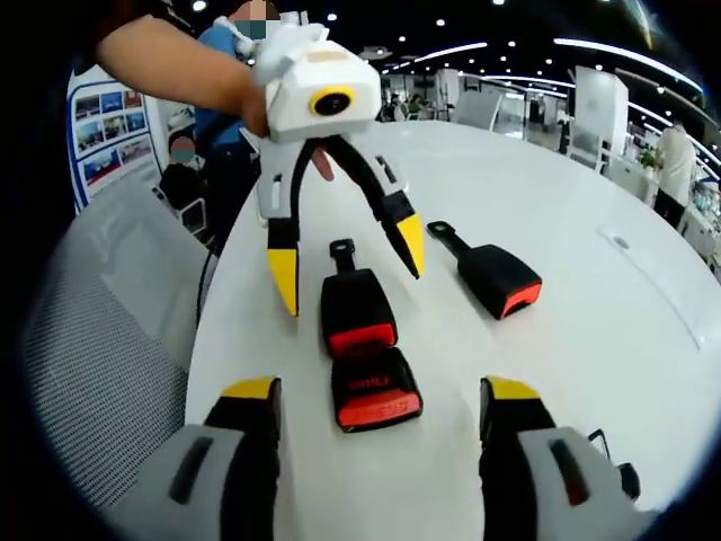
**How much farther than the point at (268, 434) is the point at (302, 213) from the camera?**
roughly 29.1 centimetres

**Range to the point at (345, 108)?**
roughly 12.0 centimetres

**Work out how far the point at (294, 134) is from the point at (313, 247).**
roughly 15.8 centimetres

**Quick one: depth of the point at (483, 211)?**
roughly 30.8 centimetres

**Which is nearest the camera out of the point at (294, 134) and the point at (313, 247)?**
the point at (294, 134)

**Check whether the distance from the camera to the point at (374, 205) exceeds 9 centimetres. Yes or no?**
yes

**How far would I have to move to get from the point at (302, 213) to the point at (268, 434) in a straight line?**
roughly 33.9 centimetres

